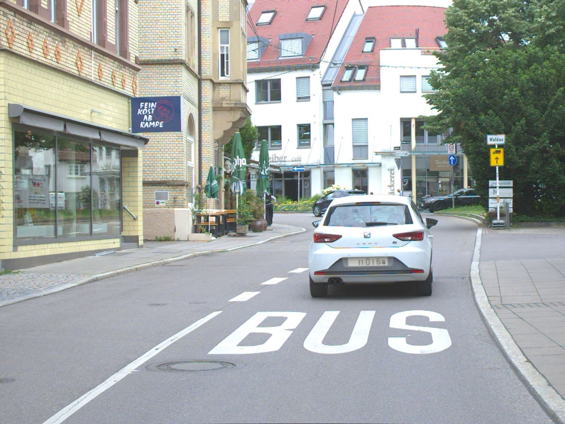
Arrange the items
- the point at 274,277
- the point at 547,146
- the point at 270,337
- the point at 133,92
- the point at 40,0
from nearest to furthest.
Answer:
the point at 270,337 → the point at 274,277 → the point at 40,0 → the point at 133,92 → the point at 547,146

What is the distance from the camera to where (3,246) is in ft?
72.5

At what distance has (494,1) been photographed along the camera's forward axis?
5733 cm

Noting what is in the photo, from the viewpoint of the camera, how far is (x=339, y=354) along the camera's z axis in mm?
11392

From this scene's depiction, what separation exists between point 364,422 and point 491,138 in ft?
112

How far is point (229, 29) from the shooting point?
1721 inches

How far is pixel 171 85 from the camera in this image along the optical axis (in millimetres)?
38094

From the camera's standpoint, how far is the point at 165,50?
3806cm

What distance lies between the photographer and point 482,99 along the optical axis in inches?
1651

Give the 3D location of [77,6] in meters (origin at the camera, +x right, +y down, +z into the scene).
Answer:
(-4.40, -4.39, 26.04)

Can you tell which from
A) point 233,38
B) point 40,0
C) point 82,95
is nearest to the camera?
point 40,0

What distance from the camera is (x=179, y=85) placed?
38064 mm

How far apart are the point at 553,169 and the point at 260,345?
101ft

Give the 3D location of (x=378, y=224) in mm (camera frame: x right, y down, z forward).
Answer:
(1281, 169, 16132)

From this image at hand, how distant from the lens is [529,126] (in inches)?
1578

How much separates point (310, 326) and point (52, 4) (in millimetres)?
12883

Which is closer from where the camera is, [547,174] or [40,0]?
[40,0]

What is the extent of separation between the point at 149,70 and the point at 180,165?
6.51 m

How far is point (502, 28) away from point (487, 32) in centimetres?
74

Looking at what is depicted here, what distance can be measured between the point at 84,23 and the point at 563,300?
14546 millimetres

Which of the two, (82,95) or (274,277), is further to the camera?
(82,95)

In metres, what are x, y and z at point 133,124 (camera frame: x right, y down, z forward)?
(-3.73, -2.18, 30.26)

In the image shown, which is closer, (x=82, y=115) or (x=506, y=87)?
(x=82, y=115)
